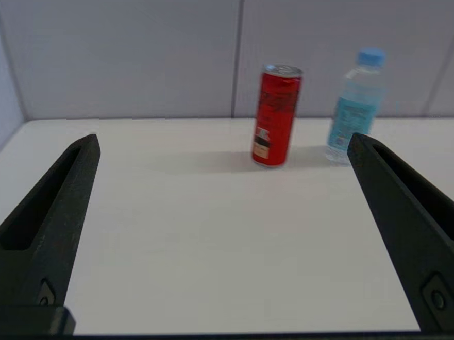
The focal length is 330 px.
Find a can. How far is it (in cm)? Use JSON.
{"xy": [282, 76], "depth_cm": 44.1}
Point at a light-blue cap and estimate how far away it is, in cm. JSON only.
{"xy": [371, 55], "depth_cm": 45.6}
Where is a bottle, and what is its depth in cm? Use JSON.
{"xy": [359, 99], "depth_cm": 47.7}
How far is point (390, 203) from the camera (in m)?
0.096
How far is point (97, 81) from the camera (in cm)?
61.4
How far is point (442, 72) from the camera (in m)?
0.641
